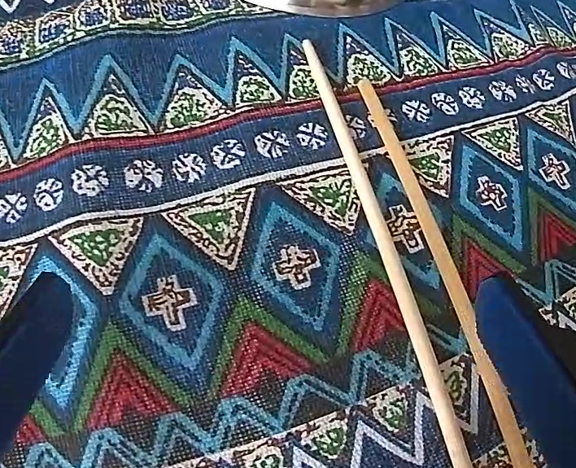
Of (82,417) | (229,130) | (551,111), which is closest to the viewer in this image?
(82,417)

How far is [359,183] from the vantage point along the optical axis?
0.159 m

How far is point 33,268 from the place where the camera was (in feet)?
0.436

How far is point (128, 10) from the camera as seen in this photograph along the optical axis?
0.591ft

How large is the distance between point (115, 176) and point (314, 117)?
71 mm

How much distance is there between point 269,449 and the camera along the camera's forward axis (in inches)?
4.76

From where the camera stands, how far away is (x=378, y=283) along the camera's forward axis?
5.77 inches

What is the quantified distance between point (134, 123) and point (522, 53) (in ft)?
0.574

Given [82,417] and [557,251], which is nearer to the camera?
[82,417]

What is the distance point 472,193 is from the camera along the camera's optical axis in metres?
0.164

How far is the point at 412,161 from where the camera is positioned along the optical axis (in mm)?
168

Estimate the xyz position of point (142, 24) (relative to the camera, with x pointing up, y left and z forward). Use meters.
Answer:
(0.082, 0.058, 0.179)

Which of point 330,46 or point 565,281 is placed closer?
point 565,281

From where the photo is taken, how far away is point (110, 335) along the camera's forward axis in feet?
0.420

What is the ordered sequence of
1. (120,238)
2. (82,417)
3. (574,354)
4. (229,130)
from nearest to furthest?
1. (574,354)
2. (82,417)
3. (120,238)
4. (229,130)

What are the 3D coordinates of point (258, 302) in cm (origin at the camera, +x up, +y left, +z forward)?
(-1.9, 0.8, 13.9)

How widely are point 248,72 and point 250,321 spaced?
0.091 m

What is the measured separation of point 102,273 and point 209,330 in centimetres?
3.5

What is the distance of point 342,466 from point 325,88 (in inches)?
5.00

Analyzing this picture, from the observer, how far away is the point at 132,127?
15.9 centimetres

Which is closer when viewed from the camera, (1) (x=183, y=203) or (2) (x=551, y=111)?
(1) (x=183, y=203)

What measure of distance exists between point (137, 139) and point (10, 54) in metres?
0.074

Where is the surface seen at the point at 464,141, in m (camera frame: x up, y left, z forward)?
(0.032, -0.065, 0.174)
